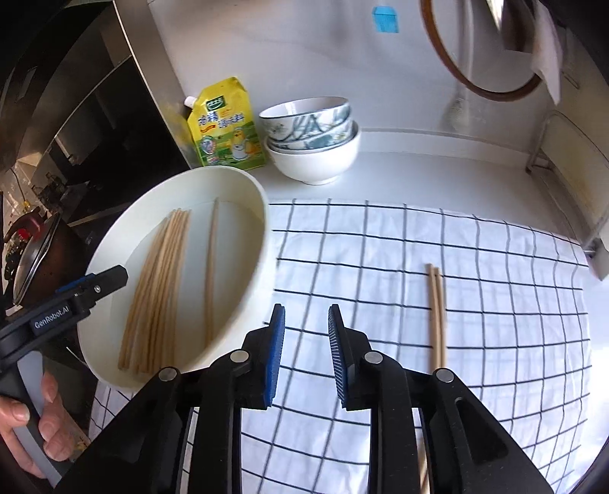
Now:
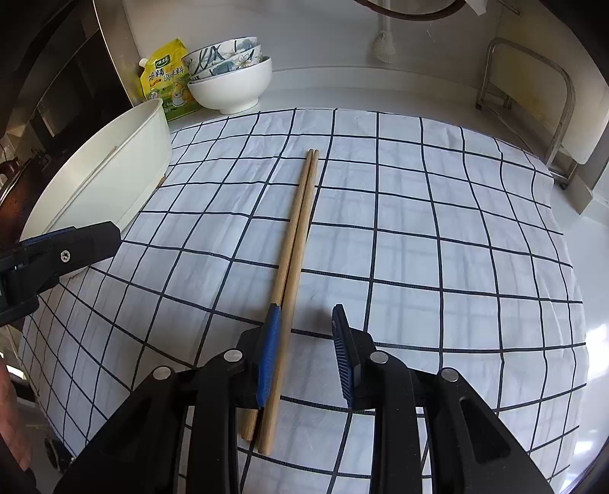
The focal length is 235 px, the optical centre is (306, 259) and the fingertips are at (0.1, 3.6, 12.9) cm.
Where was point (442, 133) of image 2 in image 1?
[522, 241]
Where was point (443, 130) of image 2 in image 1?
[522, 239]
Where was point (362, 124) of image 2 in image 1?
[466, 234]
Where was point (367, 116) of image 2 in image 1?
[468, 225]
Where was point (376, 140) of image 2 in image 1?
[476, 251]
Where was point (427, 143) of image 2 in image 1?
[510, 251]
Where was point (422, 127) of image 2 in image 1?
[508, 236]
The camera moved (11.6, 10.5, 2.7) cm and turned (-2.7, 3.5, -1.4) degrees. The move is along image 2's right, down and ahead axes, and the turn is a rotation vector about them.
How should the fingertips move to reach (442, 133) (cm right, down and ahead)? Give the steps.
Match in image 1: (522, 241)
Lens distortion: too large to triangulate
Estimated depth ~ 18.7 cm
Right of the camera ~ 14.2 cm
Down from the camera ~ -13.1 cm
From the fingertips = (right, down, depth) - fingertips = (14.2, -13.1, 18.7) - (0.1, 3.6, 12.9) = (14.1, -16.7, 5.8) cm
Would the fingertips close on that exact spot? no
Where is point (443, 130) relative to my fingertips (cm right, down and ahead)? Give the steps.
Match in image 1: (522, 239)
Lens distortion: too large to triangulate
Estimated depth ~ 18.6 cm
Right of the camera ~ 14.4 cm
Down from the camera ~ -13.4 cm
From the fingertips = (right, down, depth) - fingertips = (14.4, -13.4, 18.6) - (0.1, 3.6, 12.9) = (14.3, -17.0, 5.7) cm
Would the fingertips close on that exact spot? no
